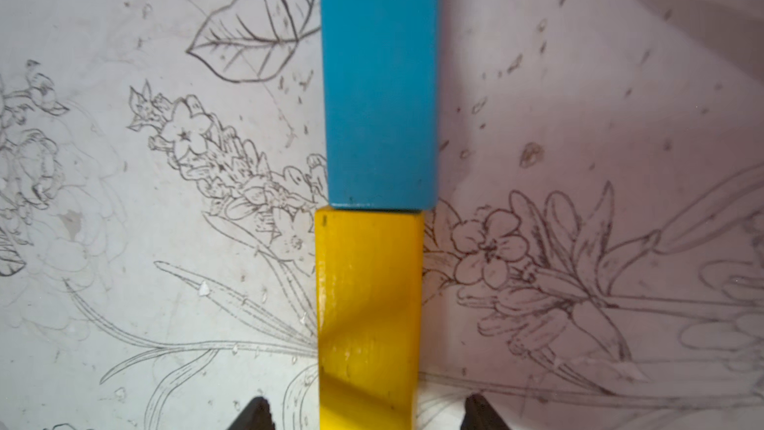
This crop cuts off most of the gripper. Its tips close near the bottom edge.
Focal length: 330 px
> Do you know how far the fingertips are from the yellow bar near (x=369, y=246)?
approximately 46 millimetres
